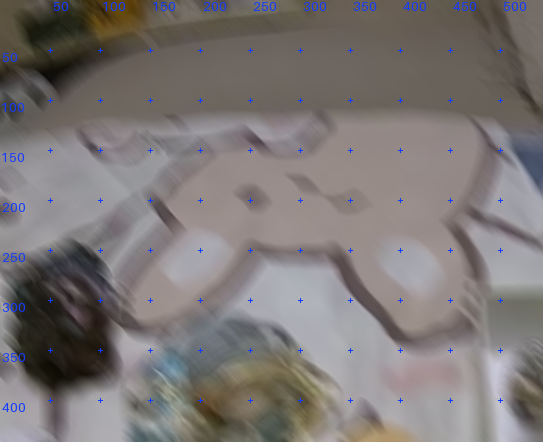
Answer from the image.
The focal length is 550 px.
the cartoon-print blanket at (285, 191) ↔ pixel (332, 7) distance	0.744 m
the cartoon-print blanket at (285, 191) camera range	0.512 m
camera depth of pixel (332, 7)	1.106 m
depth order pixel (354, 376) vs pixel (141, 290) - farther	pixel (141, 290)
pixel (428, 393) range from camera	0.297 m
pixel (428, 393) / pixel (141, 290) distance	0.226 m
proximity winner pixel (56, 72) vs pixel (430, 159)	pixel (430, 159)
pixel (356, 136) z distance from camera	0.579 m
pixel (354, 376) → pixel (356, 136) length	0.321 m
